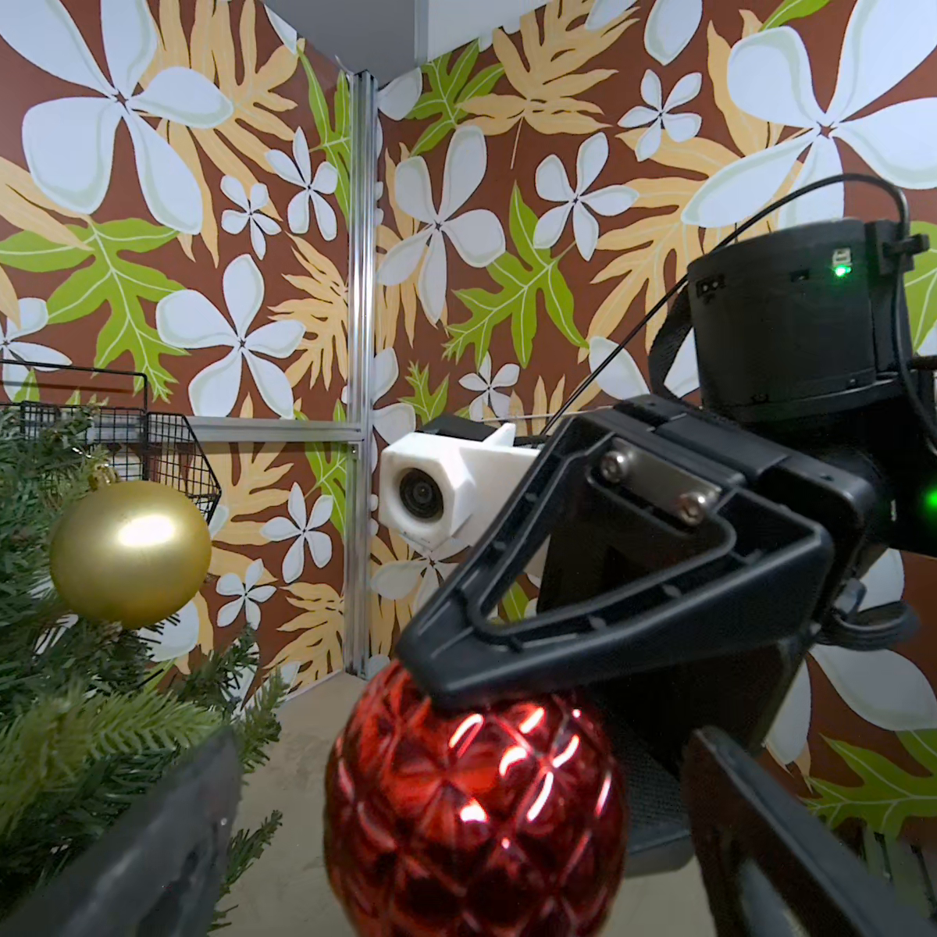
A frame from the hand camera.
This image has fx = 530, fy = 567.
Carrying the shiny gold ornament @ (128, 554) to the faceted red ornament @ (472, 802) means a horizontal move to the right in the frame.
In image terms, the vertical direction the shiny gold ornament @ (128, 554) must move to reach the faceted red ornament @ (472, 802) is down.
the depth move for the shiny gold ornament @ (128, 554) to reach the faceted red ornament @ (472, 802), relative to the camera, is closer
